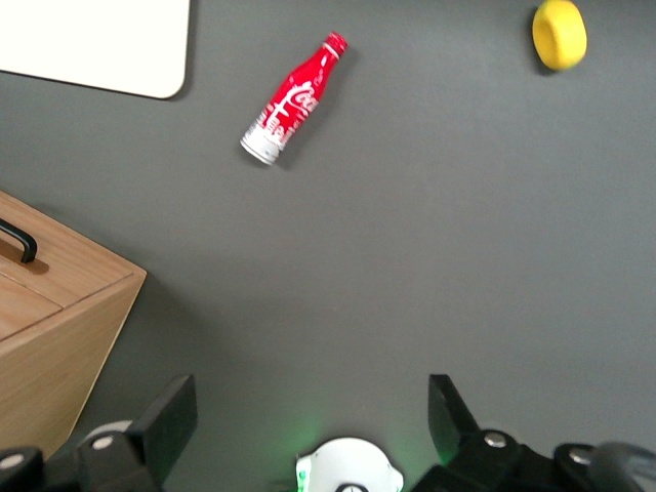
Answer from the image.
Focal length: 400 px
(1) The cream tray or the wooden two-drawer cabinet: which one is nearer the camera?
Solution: wooden two-drawer cabinet
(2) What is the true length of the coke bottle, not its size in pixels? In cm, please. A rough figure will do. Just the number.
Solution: 19
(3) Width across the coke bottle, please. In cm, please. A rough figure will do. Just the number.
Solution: 5
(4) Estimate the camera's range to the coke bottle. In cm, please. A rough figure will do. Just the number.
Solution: 50
